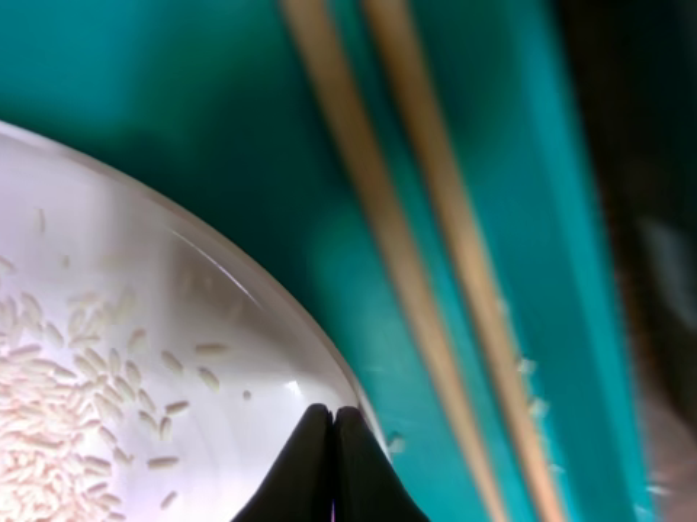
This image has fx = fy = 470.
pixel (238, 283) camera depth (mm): 98
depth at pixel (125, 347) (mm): 98
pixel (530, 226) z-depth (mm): 98
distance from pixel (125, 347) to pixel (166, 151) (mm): 42
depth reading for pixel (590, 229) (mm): 100
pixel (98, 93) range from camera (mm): 84
